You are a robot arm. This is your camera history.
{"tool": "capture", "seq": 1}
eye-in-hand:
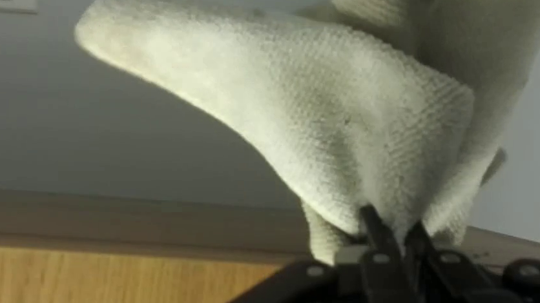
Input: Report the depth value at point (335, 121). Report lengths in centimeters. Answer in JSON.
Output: {"estimate_cm": 15.4}
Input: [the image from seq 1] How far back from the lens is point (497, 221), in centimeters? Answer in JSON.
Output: {"estimate_cm": 52.7}
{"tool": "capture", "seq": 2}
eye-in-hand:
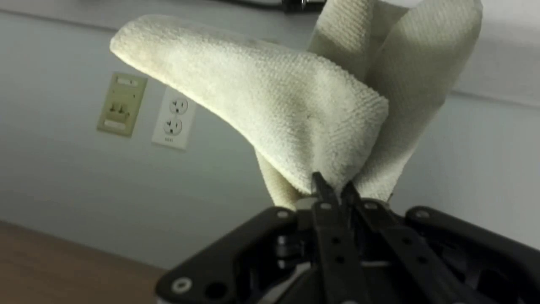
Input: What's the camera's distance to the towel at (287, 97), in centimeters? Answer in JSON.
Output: {"estimate_cm": 15.5}
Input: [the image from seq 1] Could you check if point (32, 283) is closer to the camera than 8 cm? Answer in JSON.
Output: {"estimate": false}
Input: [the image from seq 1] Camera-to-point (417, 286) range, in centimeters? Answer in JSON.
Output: {"estimate_cm": 12.9}
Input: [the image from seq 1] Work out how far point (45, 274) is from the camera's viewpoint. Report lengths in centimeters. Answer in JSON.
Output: {"estimate_cm": 18.4}
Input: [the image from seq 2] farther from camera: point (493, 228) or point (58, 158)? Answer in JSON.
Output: {"estimate": "point (58, 158)"}
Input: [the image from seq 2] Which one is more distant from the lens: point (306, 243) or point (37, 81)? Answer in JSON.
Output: {"estimate": "point (37, 81)"}
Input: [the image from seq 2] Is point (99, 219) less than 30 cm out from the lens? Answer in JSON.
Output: {"estimate": false}
